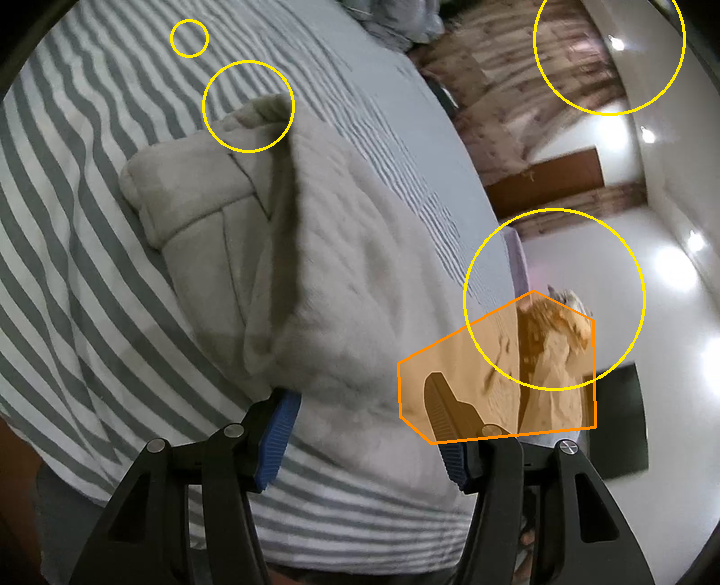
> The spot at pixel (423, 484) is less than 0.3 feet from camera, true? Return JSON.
{"value": false}
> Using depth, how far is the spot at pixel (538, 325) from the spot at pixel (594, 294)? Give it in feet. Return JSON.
{"value_ft": 3.7}
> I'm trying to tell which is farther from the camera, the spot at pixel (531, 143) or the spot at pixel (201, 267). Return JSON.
{"value": "spot at pixel (531, 143)"}
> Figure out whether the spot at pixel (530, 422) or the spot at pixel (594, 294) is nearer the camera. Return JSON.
{"value": "spot at pixel (530, 422)"}
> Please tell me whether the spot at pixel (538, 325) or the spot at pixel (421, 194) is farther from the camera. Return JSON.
{"value": "spot at pixel (538, 325)"}
